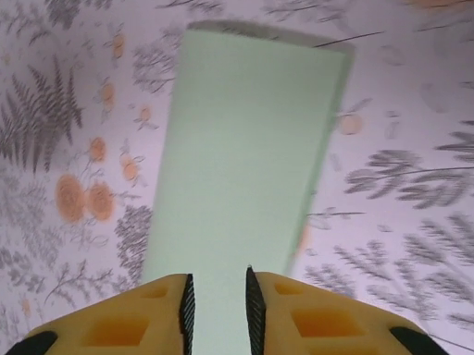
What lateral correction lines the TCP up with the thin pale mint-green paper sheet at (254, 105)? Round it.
Something like 0.02 meters right.
